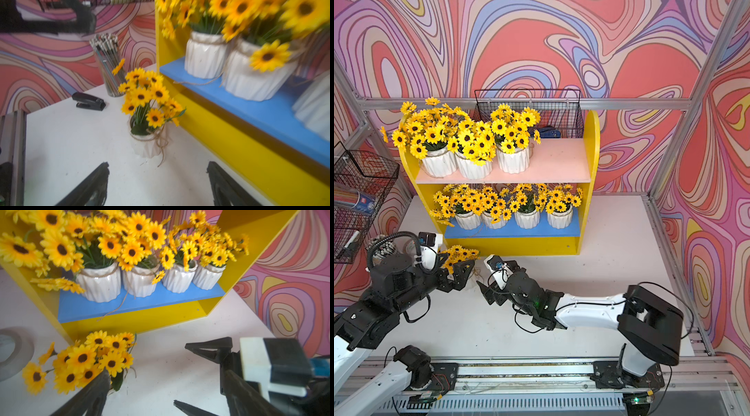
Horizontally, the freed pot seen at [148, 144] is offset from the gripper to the left.
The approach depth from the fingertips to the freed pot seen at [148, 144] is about 0.126 m.
